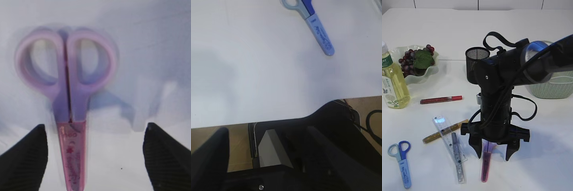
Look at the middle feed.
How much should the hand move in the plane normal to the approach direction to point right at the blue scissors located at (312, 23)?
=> Correction is 7.1 centimetres right and 5.8 centimetres up.
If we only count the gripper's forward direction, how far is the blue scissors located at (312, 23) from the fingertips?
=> That'd be 21.4 centimetres.
